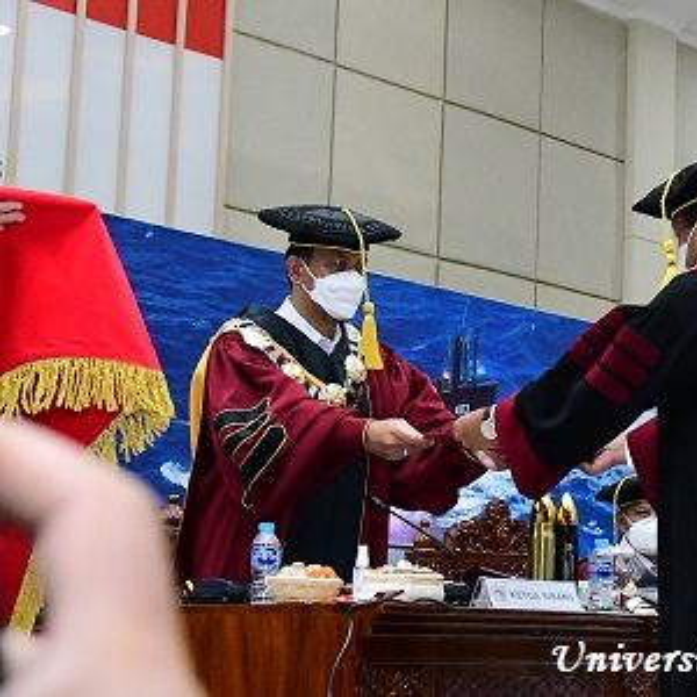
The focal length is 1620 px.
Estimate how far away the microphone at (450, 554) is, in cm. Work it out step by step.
Edges: (368, 497), (509, 577)
True size parallel to the image plane ~ 39.3 cm
Size in the image = sqrt((509 - 368)**2 + (577 - 497)**2) = 162 px
Distance = focal length * true size / size in the image = 1620 * 39.3 / 162 = 393.0 cm
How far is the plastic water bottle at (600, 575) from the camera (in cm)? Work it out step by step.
Edges: (601, 539), (601, 610)
True size parallel to the image plane ~ 17.3 cm
Size in the image = 610 - 539 = 71 px
Distance = focal length * true size / size in the image = 1620 * 17.3 / 71 = 394.7 cm
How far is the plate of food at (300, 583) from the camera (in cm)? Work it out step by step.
Edges: (265, 582), (344, 584)
True size parallel to the image plane ~ 15.3 cm
Size in the image = sqrt((344 - 265)**2 + (584 - 582)**2) = 79 px
Distance = focal length * true size / size in the image = 1620 * 15.3 / 79 = 313.7 cm
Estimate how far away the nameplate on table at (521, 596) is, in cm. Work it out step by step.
Edges: (476, 592), (580, 598)
True size parallel to the image plane ~ 22.1 cm
Size in the image = sqrt((580 - 476)**2 + (598 - 592)**2) = 104 px
Distance = focal length * true size / size in the image = 1620 * 22.1 / 104 = 344.2 cm
